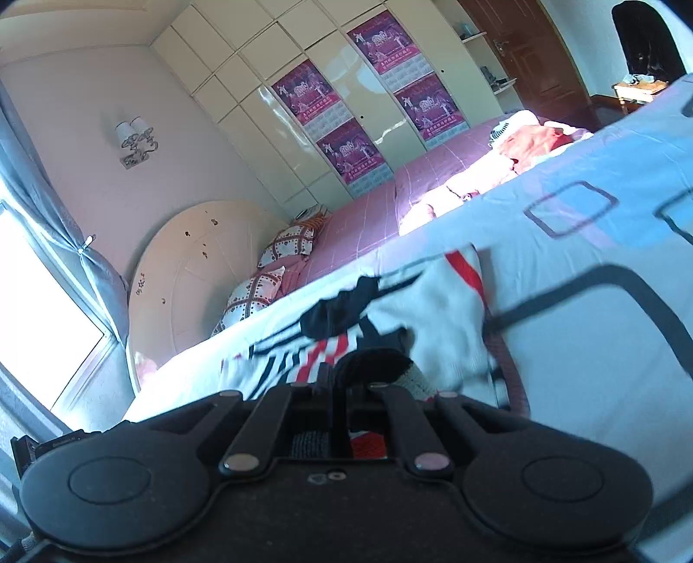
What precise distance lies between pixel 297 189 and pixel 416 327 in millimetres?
2590

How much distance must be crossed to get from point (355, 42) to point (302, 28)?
0.434m

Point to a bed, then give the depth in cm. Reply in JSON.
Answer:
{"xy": [360, 234], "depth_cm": 162.7}

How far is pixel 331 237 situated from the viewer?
6.170 ft

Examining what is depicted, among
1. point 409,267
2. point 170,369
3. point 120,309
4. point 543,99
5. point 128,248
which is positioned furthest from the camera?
point 543,99

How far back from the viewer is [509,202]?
43.2cm

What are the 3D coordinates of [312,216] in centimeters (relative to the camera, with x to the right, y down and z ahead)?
(-20.9, -62.5, 247.7)

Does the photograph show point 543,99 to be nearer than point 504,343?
No

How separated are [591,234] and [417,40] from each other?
2.470m

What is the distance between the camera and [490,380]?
0.798 feet

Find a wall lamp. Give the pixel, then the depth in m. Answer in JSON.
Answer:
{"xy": [134, 141], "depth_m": 1.447}

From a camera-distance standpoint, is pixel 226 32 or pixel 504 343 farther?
pixel 226 32

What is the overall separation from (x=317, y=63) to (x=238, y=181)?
1.162 meters

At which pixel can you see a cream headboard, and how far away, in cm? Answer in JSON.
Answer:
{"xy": [191, 269], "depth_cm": 162.5}

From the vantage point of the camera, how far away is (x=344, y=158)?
2.510m

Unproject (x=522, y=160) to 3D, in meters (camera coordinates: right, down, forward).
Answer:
(0.691, -0.512, 1.000)

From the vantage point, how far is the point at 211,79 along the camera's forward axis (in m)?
2.149

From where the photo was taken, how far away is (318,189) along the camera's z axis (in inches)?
105.88

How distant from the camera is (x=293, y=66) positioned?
207.4 cm

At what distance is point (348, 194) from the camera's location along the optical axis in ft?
8.804
